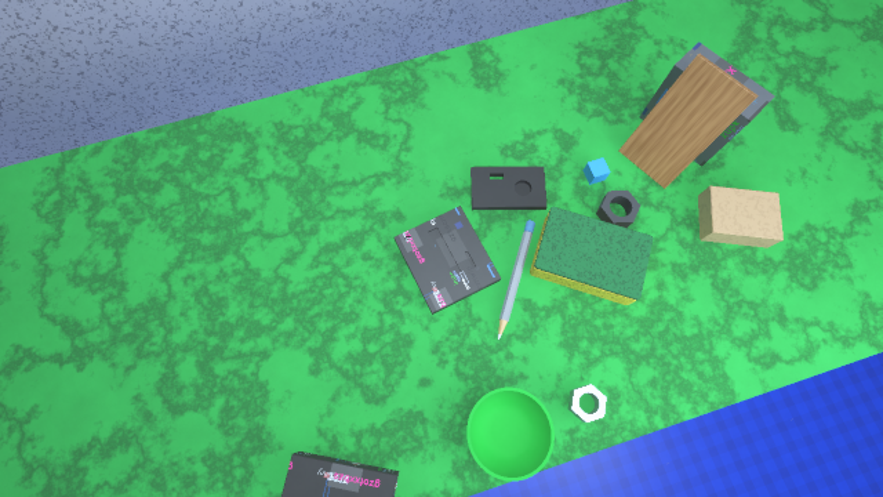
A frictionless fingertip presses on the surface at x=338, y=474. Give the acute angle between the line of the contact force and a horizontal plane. About 90 deg.
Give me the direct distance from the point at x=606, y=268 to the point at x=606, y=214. About 7.0 cm.
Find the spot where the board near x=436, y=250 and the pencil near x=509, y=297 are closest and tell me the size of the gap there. About 1.0 cm.
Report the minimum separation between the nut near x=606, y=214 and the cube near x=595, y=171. About 2.1 cm.
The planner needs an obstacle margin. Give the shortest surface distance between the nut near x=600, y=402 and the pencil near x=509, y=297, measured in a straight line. About 8.9 cm.
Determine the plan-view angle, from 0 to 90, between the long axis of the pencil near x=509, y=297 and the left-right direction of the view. About 72 deg.
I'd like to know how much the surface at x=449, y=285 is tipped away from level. About 0 deg.
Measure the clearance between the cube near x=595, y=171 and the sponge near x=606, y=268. About 5.6 cm.
